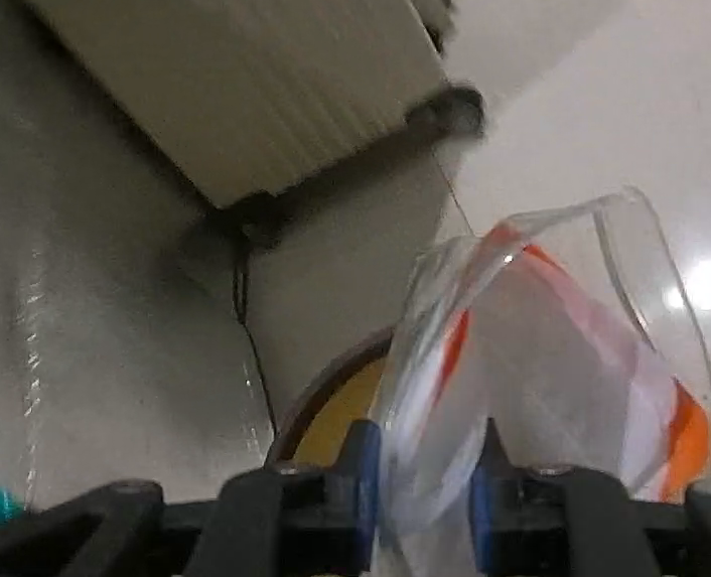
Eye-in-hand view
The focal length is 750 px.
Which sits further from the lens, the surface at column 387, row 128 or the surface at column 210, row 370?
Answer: the surface at column 387, row 128
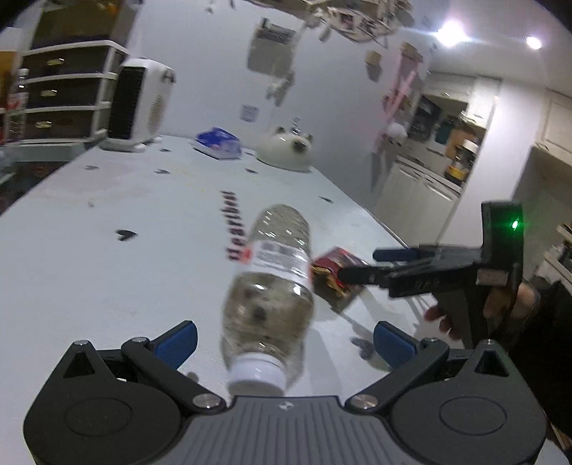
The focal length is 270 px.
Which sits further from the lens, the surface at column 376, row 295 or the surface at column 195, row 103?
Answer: the surface at column 195, row 103
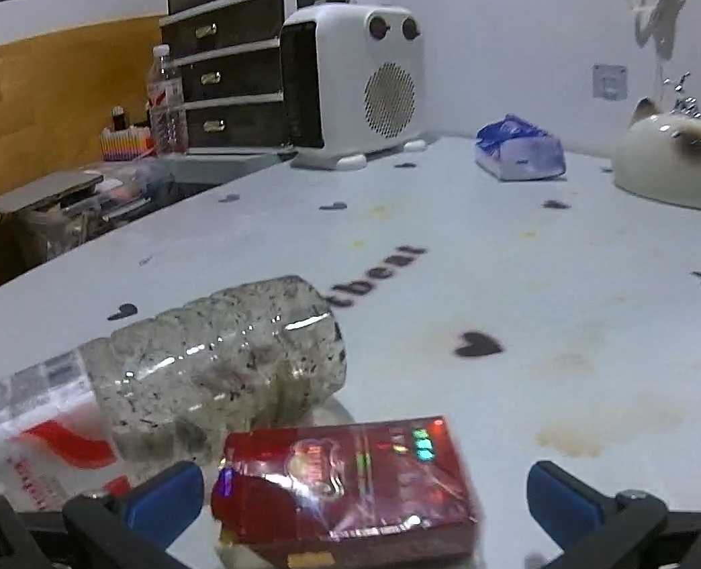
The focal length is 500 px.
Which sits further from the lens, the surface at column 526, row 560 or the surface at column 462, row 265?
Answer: the surface at column 462, row 265
